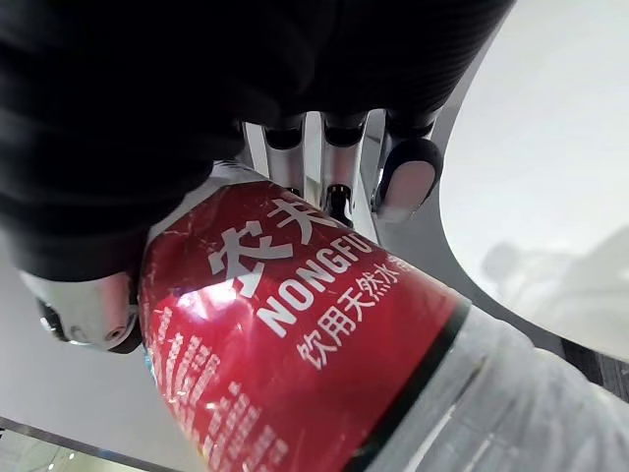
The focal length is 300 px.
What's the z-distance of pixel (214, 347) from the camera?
About 67 millimeters
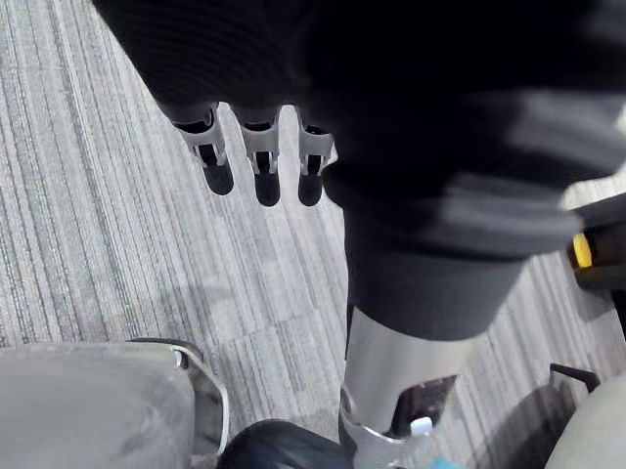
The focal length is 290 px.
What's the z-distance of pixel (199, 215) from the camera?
About 470 millimeters
